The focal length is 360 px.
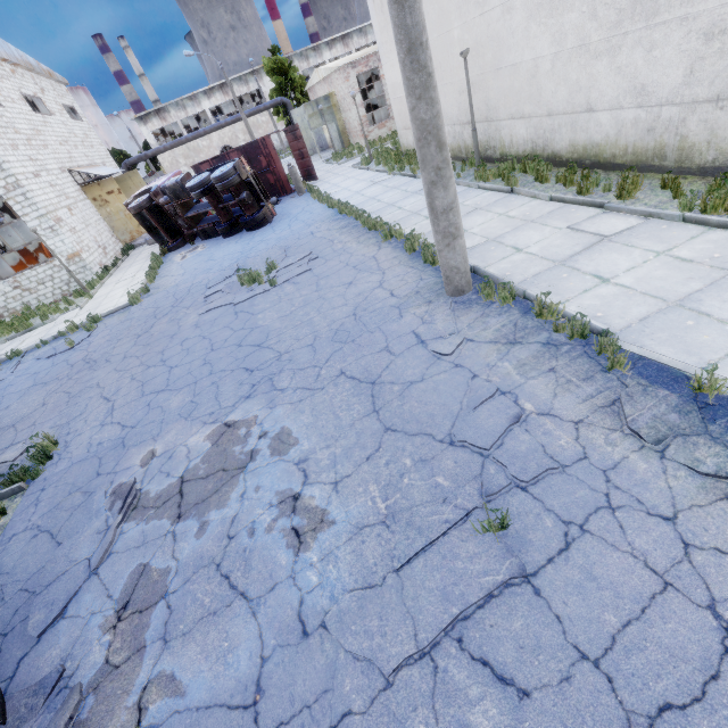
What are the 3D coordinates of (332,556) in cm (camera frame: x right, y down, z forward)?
(-31, 191, 361)

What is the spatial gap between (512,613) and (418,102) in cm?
587

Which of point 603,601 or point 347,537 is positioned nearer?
point 603,601

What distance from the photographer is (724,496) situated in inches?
116

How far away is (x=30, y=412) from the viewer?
29.1 feet

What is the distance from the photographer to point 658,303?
4.87m

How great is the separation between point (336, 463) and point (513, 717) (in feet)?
8.97

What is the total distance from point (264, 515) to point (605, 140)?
35.5 feet

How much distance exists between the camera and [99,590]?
4184 millimetres

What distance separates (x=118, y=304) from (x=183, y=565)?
44.9 feet

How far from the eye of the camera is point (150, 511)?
4914 millimetres

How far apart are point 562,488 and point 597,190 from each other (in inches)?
307

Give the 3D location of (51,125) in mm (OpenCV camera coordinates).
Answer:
(-19622, -14976, 22875)

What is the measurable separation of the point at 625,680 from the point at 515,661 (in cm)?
65

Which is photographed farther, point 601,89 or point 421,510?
point 601,89

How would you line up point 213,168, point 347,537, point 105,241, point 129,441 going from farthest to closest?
point 105,241 → point 213,168 → point 129,441 → point 347,537

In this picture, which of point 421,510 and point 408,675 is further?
point 421,510

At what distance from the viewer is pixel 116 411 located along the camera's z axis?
7.47 metres

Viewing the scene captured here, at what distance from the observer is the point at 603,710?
7.47 feet

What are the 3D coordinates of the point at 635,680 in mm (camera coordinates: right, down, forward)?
(1735, 2026, 2328)

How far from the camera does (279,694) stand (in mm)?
2877

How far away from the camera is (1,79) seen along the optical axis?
1958 centimetres

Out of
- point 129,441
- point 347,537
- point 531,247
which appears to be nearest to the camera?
point 347,537
